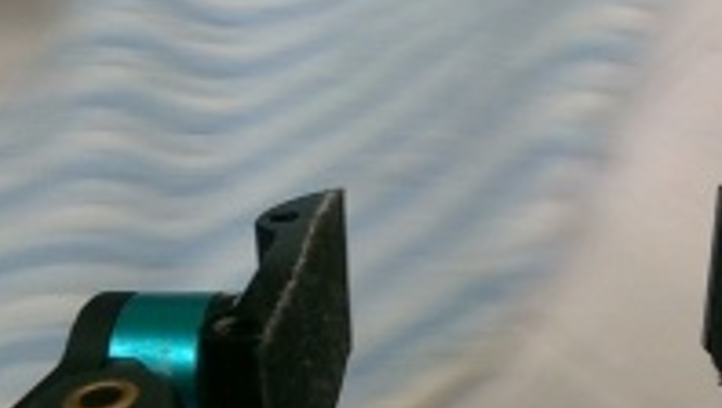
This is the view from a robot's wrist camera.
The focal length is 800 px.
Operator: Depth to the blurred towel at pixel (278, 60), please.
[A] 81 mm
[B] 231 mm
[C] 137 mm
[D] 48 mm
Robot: [B]
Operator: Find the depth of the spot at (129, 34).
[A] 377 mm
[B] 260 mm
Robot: [B]
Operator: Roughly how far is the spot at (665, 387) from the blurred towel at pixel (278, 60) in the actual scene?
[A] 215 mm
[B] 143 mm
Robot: [B]
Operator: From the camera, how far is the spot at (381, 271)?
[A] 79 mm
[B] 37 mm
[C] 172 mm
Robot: [C]
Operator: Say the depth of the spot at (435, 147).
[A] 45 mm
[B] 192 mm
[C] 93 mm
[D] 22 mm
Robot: [B]
